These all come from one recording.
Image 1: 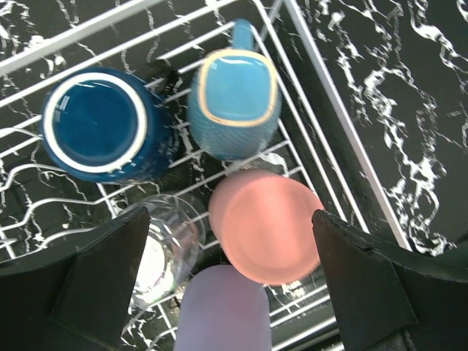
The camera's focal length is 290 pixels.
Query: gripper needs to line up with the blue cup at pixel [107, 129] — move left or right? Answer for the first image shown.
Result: Left
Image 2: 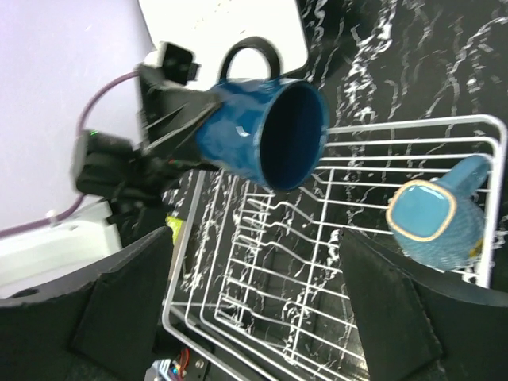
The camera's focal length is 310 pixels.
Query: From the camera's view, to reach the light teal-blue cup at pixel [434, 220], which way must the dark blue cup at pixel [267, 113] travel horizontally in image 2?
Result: Right
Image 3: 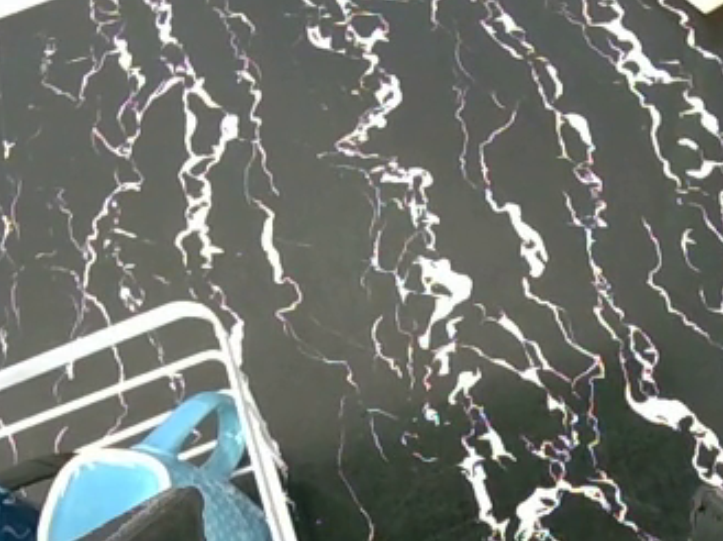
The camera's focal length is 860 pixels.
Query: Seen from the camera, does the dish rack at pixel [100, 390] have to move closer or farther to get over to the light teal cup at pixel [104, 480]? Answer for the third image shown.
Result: Closer
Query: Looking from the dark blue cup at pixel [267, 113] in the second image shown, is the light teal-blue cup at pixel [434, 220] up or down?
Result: Down
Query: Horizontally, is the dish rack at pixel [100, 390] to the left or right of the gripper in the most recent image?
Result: Left
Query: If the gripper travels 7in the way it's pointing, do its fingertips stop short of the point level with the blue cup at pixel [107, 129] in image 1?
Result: No
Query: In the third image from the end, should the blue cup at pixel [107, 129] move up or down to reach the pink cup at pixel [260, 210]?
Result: Down
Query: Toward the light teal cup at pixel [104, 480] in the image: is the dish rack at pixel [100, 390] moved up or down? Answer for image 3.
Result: Down
